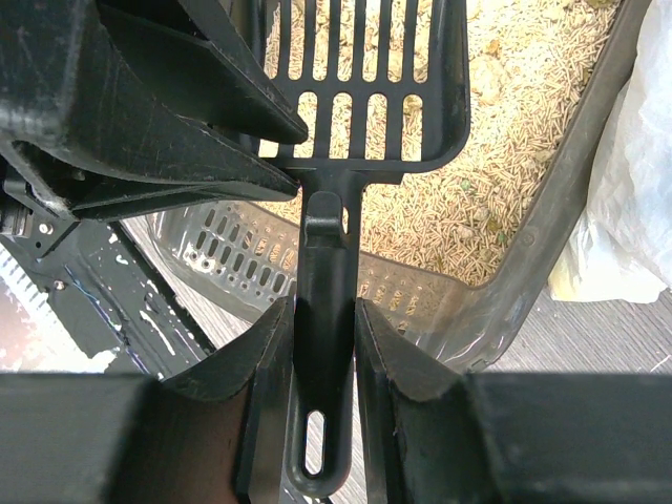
In this picture, how far from the camera is the spot at (558, 160)?
about 202 mm
In terms of distance to the camera, which is greater: the spot at (153, 133) or the spot at (80, 230)?
the spot at (80, 230)
Depth of the spot at (552, 213) from the viewer?
about 207 mm
Can you tell how far the spot at (585, 214) is from the camera?
about 219 mm
the spot at (108, 268) further than 730 mm from cam
no
Would the spot at (492, 193) be more than 500 mm from the camera in this shot?
no
What is the true 3D distance from the spot at (108, 268) to the spot at (80, 230)?
about 44 mm
